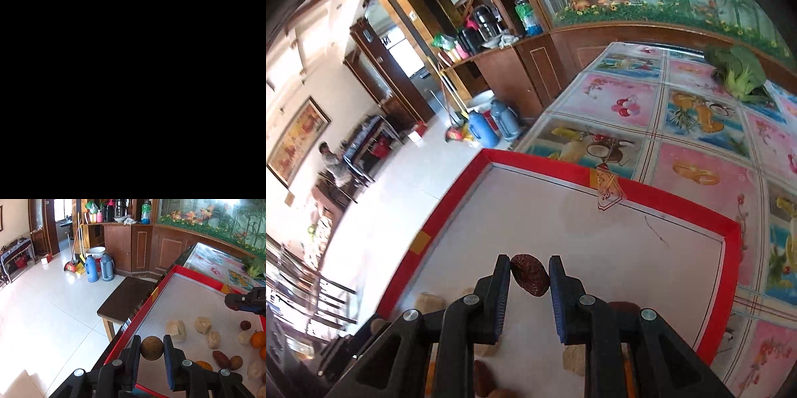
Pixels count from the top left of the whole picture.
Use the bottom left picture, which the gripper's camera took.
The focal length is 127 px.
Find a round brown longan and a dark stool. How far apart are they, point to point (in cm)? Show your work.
Round brown longan: pixel (152, 347), depth ≈ 10.2 cm
Dark stool: pixel (125, 299), depth ≈ 60.5 cm
Gap in the image plane ≈ 14.1 cm
Depth gap = 60.5 − 10.2 = 50.3 cm
Straight-line distance = √(gap in the image plane² + depth gap²) = √(14.1² + 50.3²) = 52.2 cm
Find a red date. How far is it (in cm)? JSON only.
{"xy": [220, 359], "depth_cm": 13.6}
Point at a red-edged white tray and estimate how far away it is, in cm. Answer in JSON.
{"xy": [193, 303], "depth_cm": 22.3}
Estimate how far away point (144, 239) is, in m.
1.270
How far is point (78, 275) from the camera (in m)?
1.565
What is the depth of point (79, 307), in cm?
116.0
